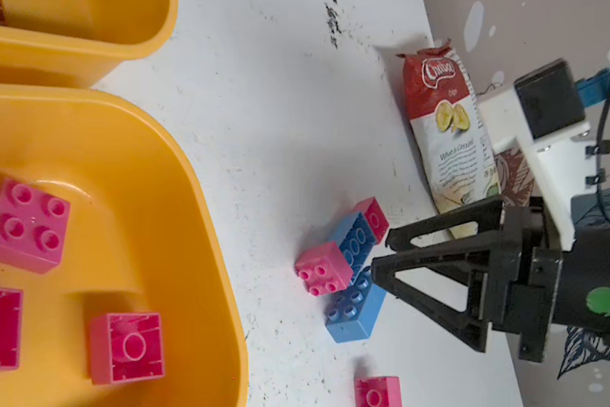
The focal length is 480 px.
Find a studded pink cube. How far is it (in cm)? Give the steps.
Location: (25, 237)
Edges: (16, 266), (41, 191)
Size in the image = sqrt((41 - 16)**2 + (266 - 191)**2) = 79 px
Physical size ~ 3.5 cm
Depth = focal length * physical size / size in the image = 480 * 3.5 / 79 = 21.3 cm
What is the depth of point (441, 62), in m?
0.573
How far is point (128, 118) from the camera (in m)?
0.218
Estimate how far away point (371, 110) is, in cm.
53.2
